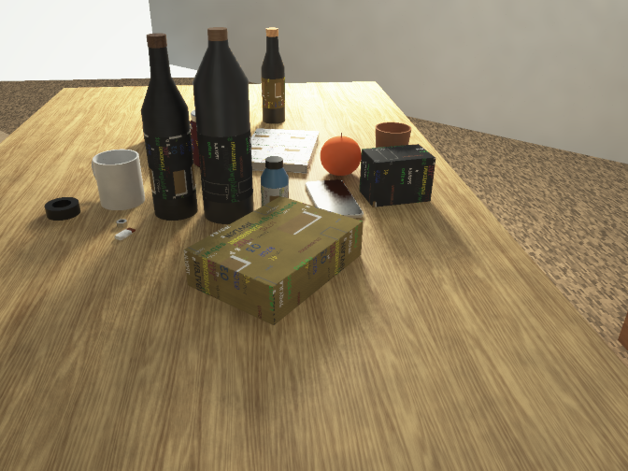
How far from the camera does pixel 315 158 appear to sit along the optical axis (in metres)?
1.228

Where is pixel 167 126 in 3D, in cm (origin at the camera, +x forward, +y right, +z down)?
(87.6, -23.3, -17.3)

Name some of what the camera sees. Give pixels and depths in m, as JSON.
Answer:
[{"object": "box", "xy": [274, 257], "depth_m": 0.737}, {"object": "bottle", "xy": [274, 180], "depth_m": 0.920}]

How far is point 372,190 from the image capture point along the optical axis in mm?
1002

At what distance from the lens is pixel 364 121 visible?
147.4cm

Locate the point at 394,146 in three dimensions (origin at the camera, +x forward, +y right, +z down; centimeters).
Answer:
(104.6, 15.1, -16.7)

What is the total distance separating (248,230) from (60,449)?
1.243 ft

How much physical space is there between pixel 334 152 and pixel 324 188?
80 millimetres

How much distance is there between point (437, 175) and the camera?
1151 mm

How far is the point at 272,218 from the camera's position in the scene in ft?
2.750

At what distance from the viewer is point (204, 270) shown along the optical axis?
74.4 centimetres

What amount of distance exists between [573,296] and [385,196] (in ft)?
4.943

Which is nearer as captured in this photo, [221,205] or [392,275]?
[392,275]

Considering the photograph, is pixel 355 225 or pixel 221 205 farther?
pixel 221 205

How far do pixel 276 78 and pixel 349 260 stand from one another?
28.37 inches

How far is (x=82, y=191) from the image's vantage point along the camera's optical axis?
1.059 metres

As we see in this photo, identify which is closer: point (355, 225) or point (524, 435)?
point (524, 435)

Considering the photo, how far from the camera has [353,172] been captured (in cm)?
115.9
